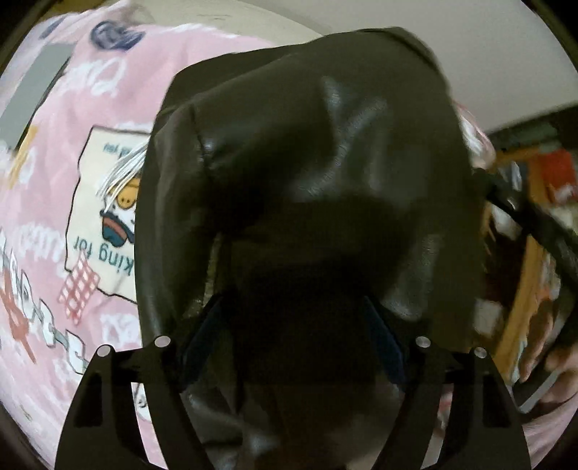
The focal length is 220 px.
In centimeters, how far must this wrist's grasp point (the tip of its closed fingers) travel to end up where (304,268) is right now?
2.3

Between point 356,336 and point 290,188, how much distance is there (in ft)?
0.293

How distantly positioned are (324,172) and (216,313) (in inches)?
3.68

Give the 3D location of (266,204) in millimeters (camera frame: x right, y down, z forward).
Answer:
(-13, -19, 122)

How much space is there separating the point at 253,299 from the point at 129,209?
0.183m

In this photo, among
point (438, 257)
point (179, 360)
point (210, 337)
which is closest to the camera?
point (179, 360)

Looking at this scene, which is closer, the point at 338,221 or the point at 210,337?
the point at 210,337

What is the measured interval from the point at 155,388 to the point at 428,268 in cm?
14.5

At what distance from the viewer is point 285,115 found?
11.2cm

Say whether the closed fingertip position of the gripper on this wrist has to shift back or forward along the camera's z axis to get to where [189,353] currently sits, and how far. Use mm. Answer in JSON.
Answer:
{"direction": "back", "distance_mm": 58}

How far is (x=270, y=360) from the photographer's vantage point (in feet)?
0.364

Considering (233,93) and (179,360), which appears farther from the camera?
(233,93)

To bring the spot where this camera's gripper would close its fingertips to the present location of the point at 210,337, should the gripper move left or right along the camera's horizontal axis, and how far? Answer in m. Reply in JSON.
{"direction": "left", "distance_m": 0.038}

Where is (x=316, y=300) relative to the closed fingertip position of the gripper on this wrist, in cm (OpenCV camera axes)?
(1.4, -0.2, -1.4)

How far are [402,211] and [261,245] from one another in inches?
3.27

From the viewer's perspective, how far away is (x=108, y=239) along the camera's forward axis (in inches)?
7.40

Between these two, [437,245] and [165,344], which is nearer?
[165,344]

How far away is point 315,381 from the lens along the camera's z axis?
0.107 m

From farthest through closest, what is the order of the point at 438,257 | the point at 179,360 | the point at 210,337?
the point at 438,257 > the point at 210,337 > the point at 179,360

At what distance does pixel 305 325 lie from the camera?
114 millimetres

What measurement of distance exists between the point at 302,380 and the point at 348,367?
0.088ft

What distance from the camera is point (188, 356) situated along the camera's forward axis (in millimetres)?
70

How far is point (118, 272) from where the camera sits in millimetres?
192

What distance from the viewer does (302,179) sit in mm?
120

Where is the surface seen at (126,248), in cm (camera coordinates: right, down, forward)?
(-18.0, 1.1, 19.5)

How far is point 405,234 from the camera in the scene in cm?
11.7

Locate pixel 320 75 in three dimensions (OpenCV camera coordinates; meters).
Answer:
(0.019, -0.107, 0.116)
